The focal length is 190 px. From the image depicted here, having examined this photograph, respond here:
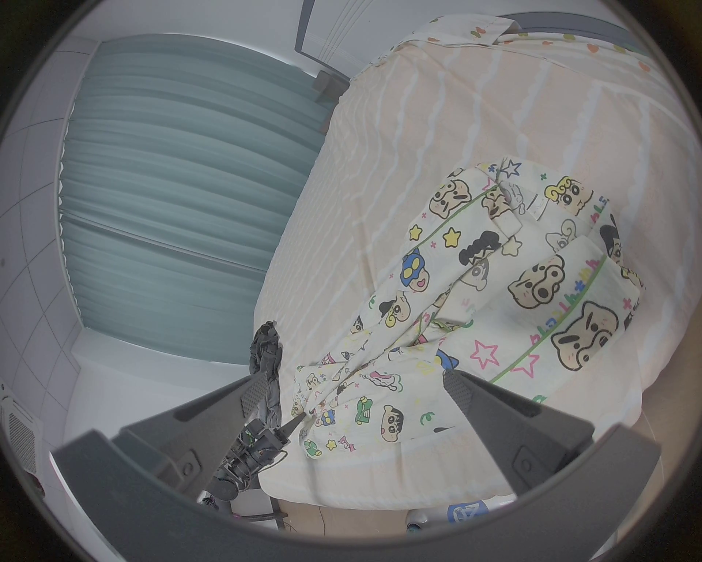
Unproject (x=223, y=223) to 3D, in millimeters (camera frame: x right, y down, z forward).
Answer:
(-1066, -486, 1375)

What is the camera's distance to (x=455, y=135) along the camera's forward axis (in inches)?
7.99

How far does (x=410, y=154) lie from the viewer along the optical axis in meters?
0.282

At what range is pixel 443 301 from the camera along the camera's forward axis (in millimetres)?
212

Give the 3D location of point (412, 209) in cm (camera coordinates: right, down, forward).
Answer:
(9.9, -11.3, 27.9)

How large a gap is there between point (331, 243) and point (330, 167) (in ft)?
1.466

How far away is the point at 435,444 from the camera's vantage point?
162 millimetres

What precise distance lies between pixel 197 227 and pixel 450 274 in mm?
1833

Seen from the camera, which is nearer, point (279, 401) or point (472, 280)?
point (472, 280)

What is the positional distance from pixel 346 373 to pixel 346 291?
16.7 centimetres

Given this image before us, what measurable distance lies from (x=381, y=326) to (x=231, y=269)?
180.1 centimetres

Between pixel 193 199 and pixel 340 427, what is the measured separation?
1767mm

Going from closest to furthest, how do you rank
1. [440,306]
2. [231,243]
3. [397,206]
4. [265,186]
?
1. [440,306]
2. [397,206]
3. [265,186]
4. [231,243]

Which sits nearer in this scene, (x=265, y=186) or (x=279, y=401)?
(x=279, y=401)

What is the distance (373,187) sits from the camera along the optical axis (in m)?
0.387

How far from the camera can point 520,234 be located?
0.144 m

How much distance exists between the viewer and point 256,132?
109.1 cm

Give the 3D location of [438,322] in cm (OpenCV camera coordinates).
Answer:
(10.3, 4.8, 20.7)

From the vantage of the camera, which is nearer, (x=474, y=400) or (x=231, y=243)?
(x=474, y=400)

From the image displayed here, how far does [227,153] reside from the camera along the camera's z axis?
109.3 centimetres

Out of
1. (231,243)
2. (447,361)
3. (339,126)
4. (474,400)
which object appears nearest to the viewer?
(474,400)

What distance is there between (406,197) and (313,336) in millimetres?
386

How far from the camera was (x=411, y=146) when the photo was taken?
27.6 centimetres
